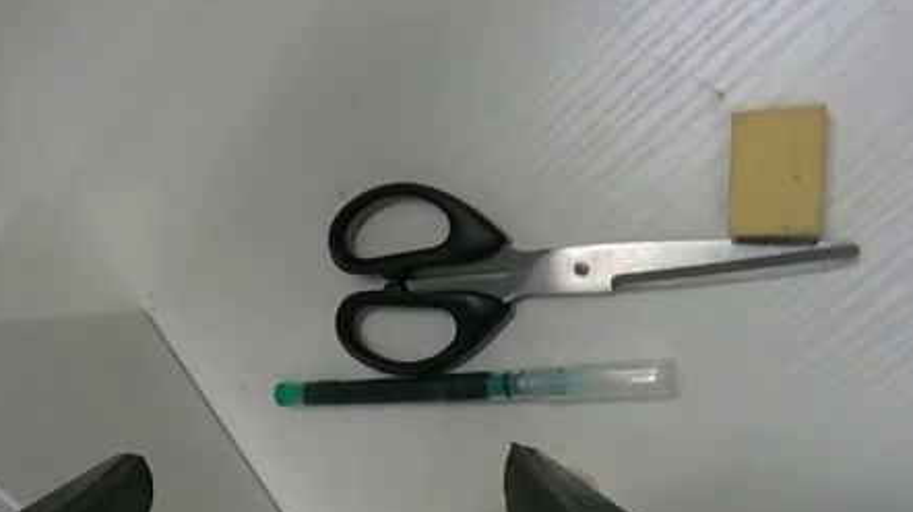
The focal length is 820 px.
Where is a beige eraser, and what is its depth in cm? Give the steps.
Position in the image: (779, 145)
Edge pixels: (776, 237), (780, 107)
Size in the image = √((780 − 776)² + (237 − 107)²) = 130 px
Real size ≈ 3.3 cm
Depth = focal length × real size ÷ size in the image = 820 × 3.3 ÷ 130 = 20.8 cm
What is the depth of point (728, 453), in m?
0.23
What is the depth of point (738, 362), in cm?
23.0
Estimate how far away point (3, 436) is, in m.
0.25
